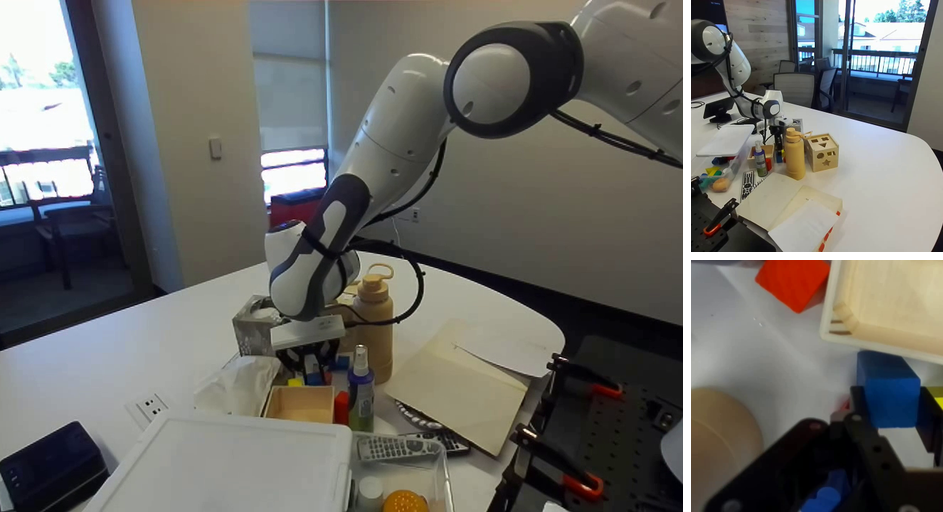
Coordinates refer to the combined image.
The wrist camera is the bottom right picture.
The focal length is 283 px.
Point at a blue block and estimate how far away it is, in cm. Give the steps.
Pixel: (892, 408)
Edges: (863, 389), (920, 389)
Size in the image = 920 - 863 = 57 px
Actual size ≈ 3.0 cm
Depth = focal length * actual size / size in the image = 283 * 3.0 / 57 = 14.9 cm
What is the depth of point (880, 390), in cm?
15.1
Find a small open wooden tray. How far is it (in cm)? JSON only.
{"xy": [934, 358], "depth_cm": 14.4}
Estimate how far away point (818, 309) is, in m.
0.198
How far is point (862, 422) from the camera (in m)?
0.123
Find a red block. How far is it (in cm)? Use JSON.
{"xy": [794, 272], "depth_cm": 13.7}
